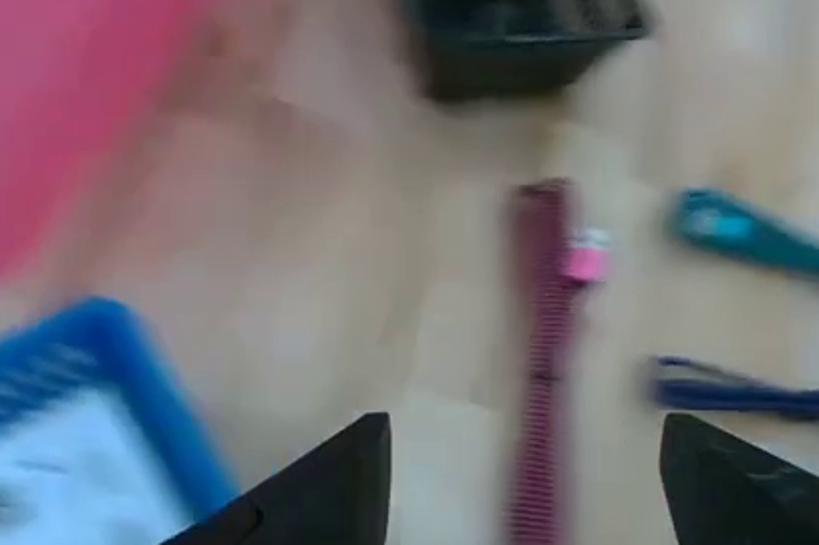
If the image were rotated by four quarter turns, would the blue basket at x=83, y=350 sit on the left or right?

left

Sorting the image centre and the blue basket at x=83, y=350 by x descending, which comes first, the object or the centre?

the centre

